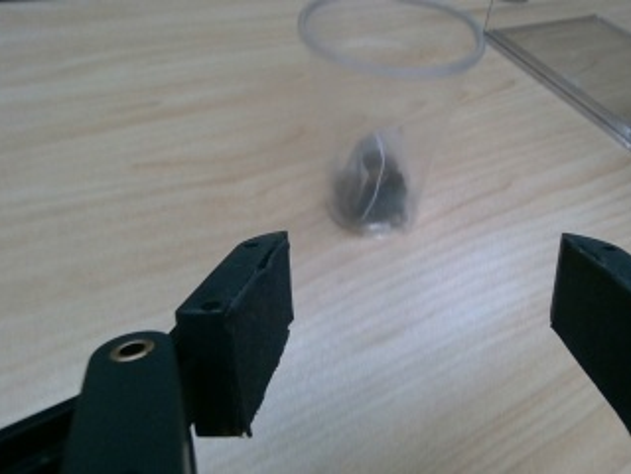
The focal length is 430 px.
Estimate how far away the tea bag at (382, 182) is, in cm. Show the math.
Physical span ≈ 3.4 cm
Opposite edges: (334, 182), (409, 182)
Apparent span = 409 − 334 = 75 px
Distance from the camera = focal length × physical span ÷ apparent span = 430 × 3.4 ÷ 75 = 19.5 cm
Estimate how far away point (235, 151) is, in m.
0.247
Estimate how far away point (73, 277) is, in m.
0.183
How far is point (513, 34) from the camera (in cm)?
37.2
